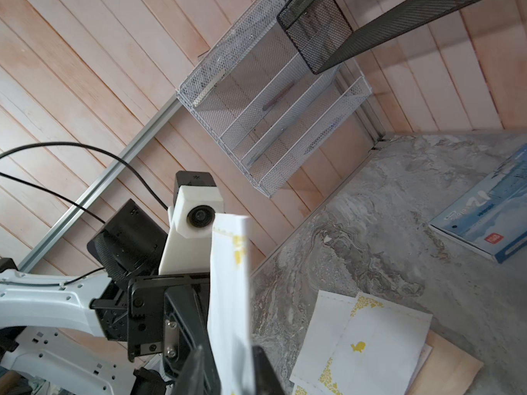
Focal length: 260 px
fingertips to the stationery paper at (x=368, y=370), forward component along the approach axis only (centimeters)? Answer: Something like 15.5 centimeters.
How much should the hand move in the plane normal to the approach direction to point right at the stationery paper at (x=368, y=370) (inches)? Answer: Go 7.1 inches to the right and 9.1 inches down.
